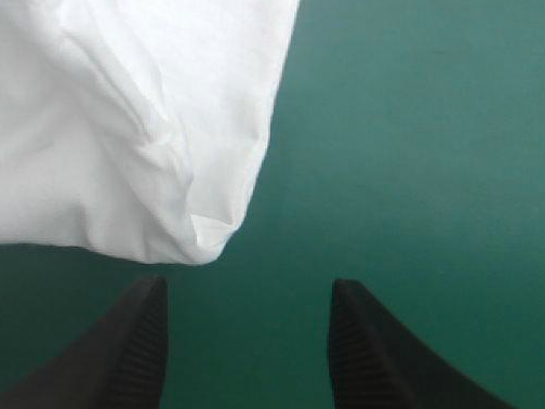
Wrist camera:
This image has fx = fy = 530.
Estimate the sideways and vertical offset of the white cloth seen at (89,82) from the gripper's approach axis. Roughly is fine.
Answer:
0.04 meters to the left, 0.05 meters up
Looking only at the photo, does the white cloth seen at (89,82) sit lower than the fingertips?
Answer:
no
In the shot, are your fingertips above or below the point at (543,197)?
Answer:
below
